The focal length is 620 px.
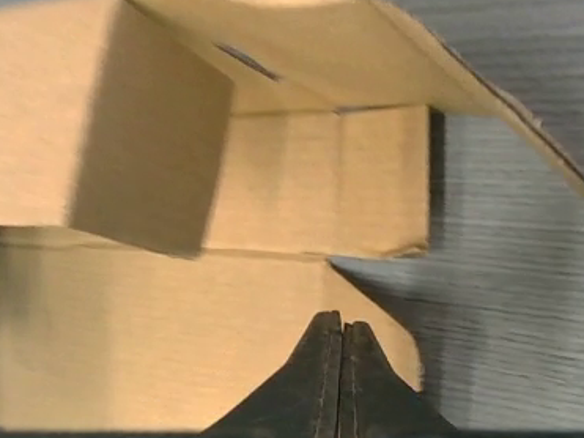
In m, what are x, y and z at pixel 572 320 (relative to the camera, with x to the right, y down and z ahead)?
(0.078, 0.028, 0.164)

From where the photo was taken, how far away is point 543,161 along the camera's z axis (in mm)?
166

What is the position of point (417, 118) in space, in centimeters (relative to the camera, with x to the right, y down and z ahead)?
(3.7, -2.9, 18.1)

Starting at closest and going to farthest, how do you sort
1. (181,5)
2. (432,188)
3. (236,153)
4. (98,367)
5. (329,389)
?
(329,389)
(181,5)
(432,188)
(236,153)
(98,367)

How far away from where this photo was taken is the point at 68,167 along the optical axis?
0.392ft

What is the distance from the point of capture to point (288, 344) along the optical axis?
21.0 centimetres

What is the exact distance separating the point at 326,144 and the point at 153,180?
0.256 ft

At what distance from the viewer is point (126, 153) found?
0.423ft

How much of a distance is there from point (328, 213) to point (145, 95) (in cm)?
8.3

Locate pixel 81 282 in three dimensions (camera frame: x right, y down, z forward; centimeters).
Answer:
(-8.7, 2.7, 26.4)

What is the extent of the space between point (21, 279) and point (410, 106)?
19.6 centimetres

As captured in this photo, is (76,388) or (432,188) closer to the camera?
(432,188)

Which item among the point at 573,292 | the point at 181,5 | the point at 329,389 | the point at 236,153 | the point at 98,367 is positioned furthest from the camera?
the point at 98,367

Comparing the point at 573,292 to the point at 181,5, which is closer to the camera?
the point at 181,5

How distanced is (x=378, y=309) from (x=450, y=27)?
87mm

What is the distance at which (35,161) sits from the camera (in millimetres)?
125

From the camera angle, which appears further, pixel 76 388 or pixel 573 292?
pixel 76 388

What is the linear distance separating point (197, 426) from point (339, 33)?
0.529ft

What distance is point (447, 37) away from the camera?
0.180m

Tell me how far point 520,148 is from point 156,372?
0.159 metres

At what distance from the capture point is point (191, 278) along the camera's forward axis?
23.2 centimetres

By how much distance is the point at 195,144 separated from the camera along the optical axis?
145 mm

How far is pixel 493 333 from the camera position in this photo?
0.176 meters
